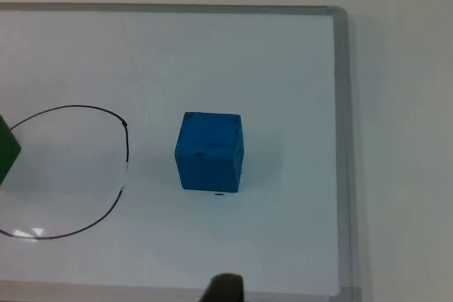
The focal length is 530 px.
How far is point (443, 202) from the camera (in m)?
0.453
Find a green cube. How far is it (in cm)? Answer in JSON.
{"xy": [3, 144], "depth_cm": 46.2}
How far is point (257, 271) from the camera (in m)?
0.413
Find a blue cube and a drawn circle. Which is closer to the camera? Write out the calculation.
Blue cube: at (210, 145), depth ~ 42.9 cm
Drawn circle: at (63, 181), depth ~ 47.8 cm
Compare the depths: 42.9 < 47.8
Answer: blue cube
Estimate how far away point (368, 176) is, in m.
0.474
